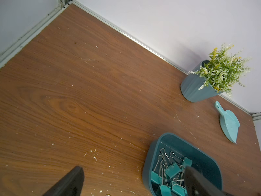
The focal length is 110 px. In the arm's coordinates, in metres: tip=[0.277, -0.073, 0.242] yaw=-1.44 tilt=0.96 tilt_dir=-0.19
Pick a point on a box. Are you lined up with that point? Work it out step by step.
Box: at (147, 168)
Spot straight below the gripper: (96, 161)
Gap right in the picture ≈ 0.125 m
Gap up in the picture ≈ -0.016 m
Picture right, in the arm's axes = (cos(yaw), sin(yaw)) = (cos(-1.44), sin(-1.44)) = (0.130, -0.991)
Picture up, in the arm's axes = (-sin(yaw), cos(yaw)) = (0.991, 0.130)
Move = gap right × picture right + gap up × picture up = 0.125 × (0.130, -0.991) + (-0.016) × (0.991, 0.130) = (0.000, -0.126) m
Target = tip + move = (0.277, -0.073) + (0.000, -0.126) = (0.277, -0.199) m
Length of the move = √(0.000² + (-0.126)²) = 0.126 m
Lined up (within 0.02 m)? 0.126 ≥ 0.02, so no
